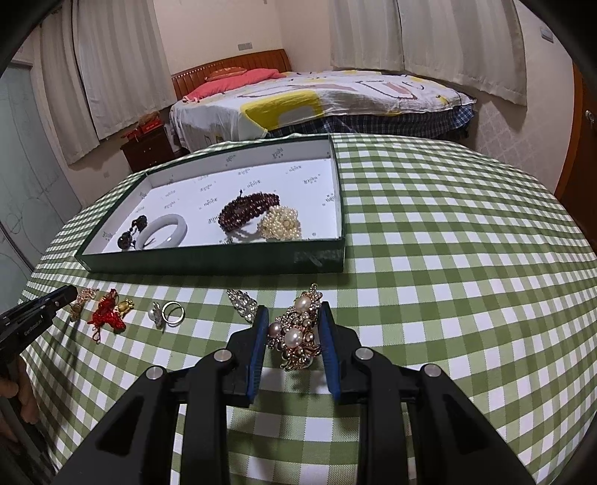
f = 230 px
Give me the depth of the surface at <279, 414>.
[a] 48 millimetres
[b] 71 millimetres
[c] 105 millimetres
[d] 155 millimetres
[c]
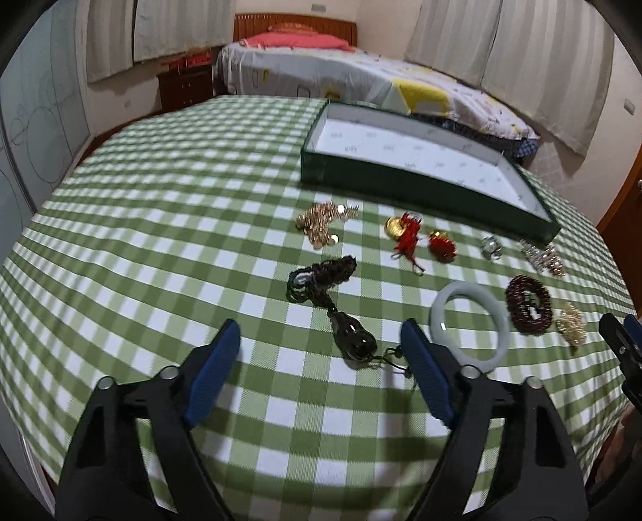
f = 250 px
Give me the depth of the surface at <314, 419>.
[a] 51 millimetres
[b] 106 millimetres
[b]
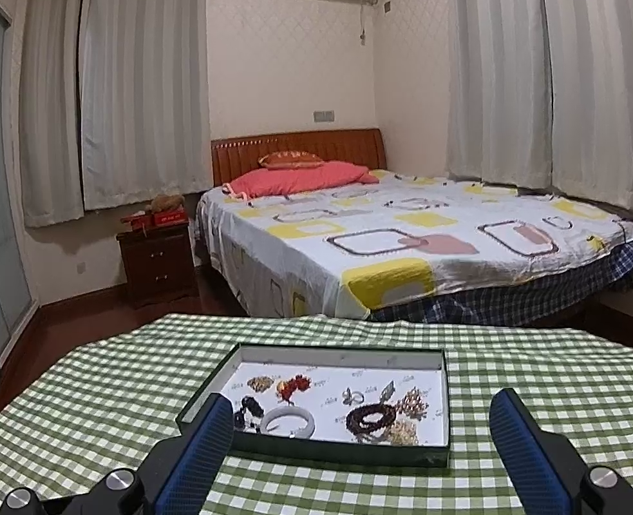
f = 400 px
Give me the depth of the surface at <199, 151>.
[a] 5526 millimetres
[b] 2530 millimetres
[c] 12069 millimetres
[b]
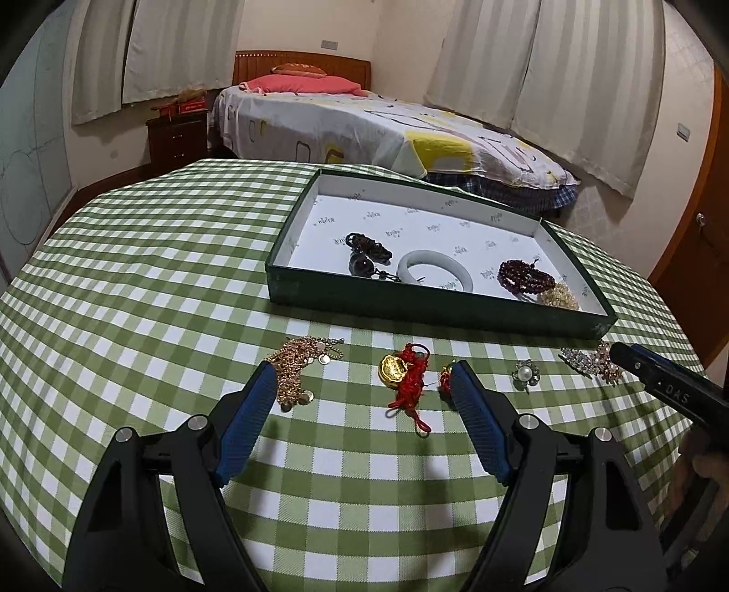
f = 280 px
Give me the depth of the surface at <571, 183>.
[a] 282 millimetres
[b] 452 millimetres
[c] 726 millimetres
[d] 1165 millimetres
[d]
